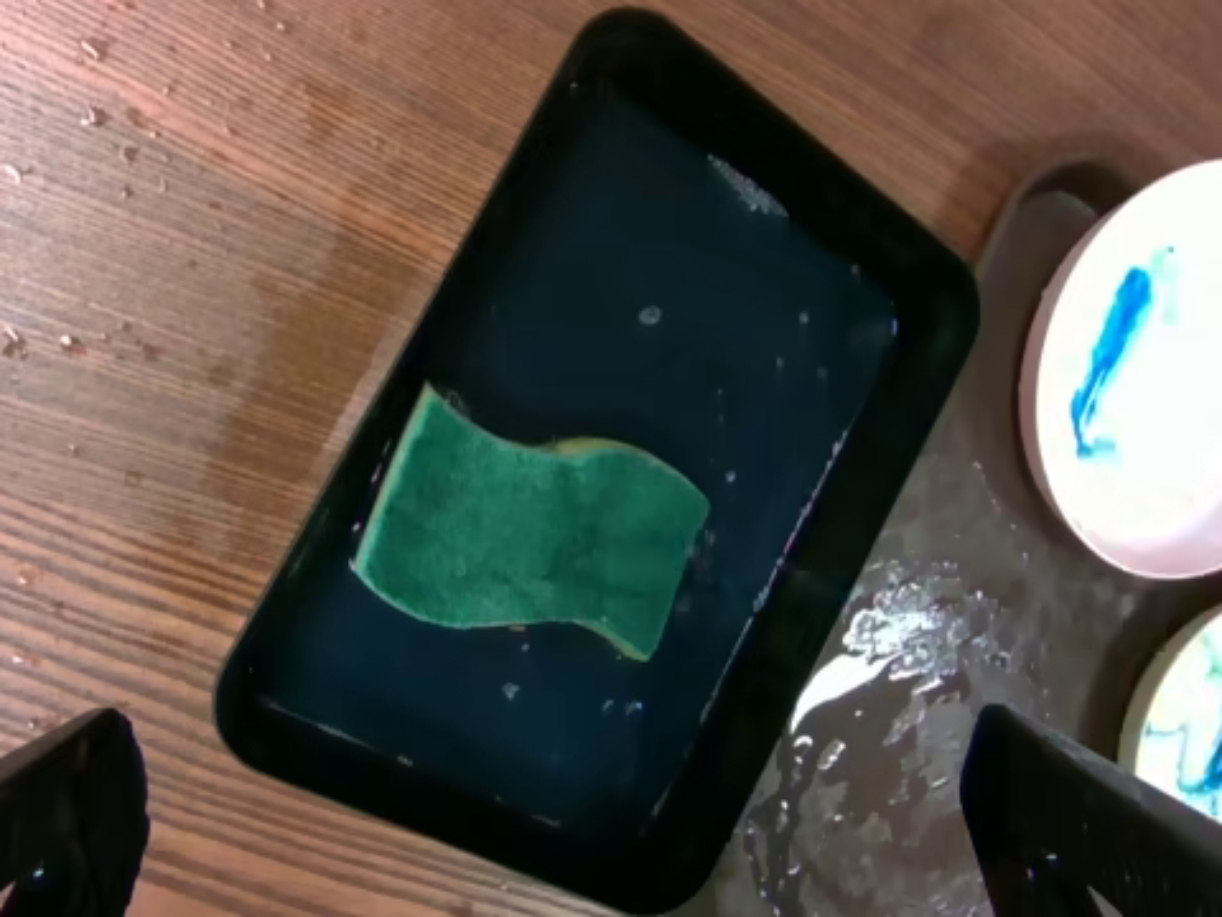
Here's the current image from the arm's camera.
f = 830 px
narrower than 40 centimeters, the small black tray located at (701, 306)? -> Yes.
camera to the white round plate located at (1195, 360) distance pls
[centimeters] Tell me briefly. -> Looks like 39.0 centimeters.
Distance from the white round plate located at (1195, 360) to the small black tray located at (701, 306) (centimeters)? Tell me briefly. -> It comes to 25.8 centimeters.
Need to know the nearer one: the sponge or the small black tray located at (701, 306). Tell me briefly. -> Going with the sponge.
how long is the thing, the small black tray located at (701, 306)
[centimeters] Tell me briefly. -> It comes to about 29.7 centimeters.
